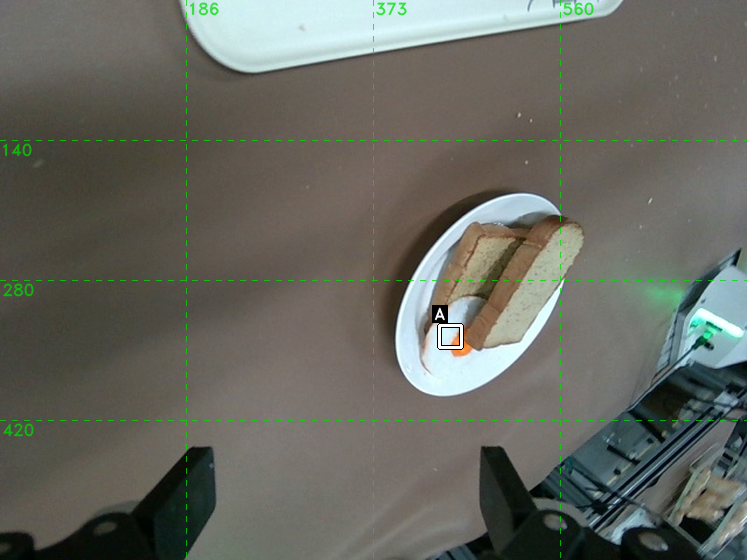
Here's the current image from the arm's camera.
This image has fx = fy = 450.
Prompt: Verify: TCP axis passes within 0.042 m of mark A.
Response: No

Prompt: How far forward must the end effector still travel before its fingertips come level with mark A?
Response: 0.268 m

